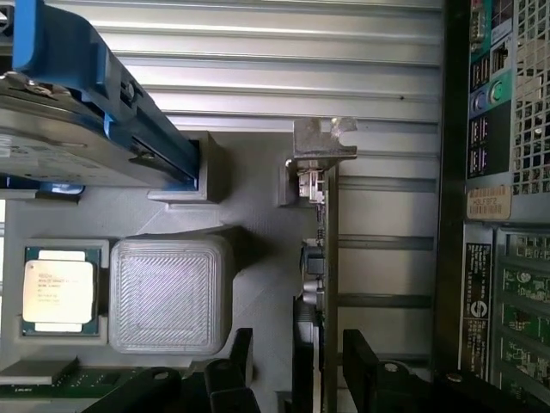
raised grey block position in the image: <172, 292>
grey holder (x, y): <258, 214>
